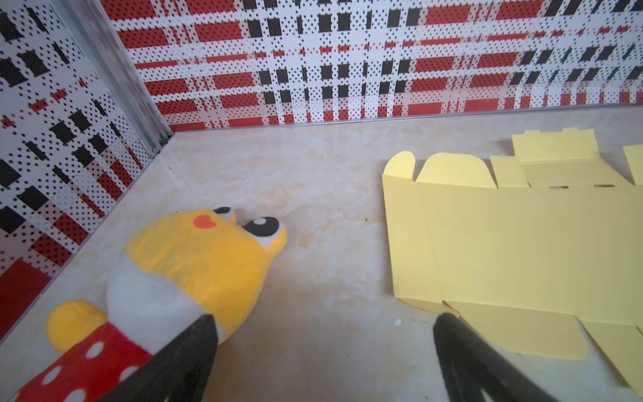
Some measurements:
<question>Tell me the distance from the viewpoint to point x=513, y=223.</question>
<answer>24.3 cm</answer>
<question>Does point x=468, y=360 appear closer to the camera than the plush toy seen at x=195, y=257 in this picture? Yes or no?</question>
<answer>yes</answer>
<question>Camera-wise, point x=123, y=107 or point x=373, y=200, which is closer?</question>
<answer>point x=373, y=200</answer>
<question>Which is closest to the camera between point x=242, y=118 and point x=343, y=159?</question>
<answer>point x=343, y=159</answer>
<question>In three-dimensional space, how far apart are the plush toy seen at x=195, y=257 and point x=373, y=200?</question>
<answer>19.8 cm</answer>
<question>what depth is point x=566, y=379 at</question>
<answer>15.3 cm</answer>
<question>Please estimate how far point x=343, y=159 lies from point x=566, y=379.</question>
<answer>28.3 cm</answer>
